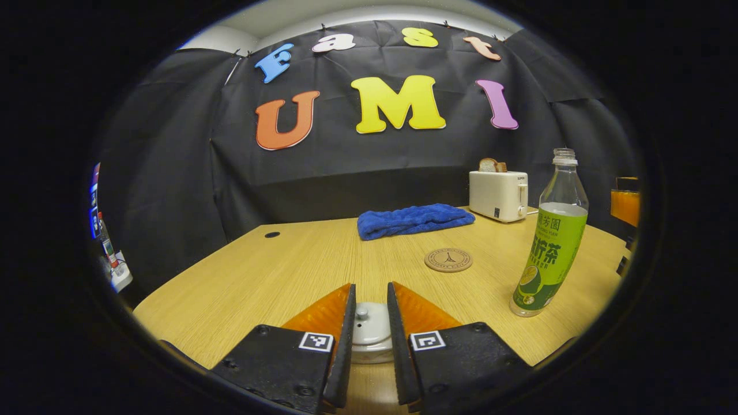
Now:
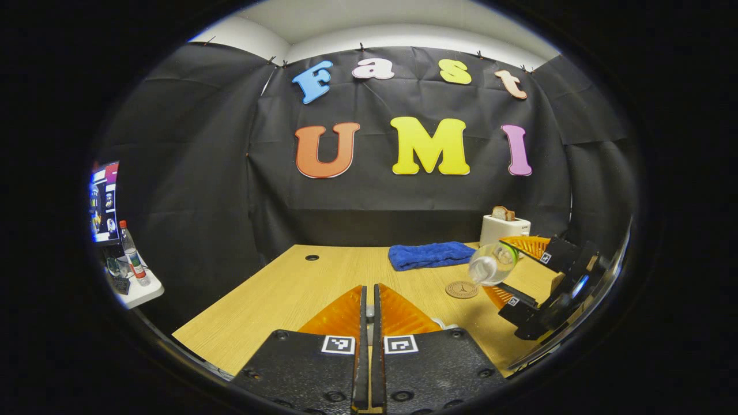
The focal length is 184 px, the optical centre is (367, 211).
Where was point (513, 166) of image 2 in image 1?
[495, 119]
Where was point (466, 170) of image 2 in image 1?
[441, 124]
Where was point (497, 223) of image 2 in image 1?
[486, 177]
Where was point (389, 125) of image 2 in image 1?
[350, 87]
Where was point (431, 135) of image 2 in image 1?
[397, 91]
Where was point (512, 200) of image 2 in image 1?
[501, 155]
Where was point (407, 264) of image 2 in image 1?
[375, 231]
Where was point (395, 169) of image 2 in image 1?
[359, 129]
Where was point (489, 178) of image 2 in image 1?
[470, 131]
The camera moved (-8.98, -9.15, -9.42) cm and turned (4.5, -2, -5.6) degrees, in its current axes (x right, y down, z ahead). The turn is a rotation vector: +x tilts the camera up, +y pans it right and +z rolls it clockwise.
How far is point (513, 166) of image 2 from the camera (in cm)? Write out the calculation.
Same point in image 1: (495, 119)
Lens distortion: too large to triangulate
Estimated depth ≈ 61.2 cm
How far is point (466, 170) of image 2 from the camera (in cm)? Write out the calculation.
Same point in image 1: (441, 124)
Lens distortion: too large to triangulate
Estimated depth ≈ 66.3 cm
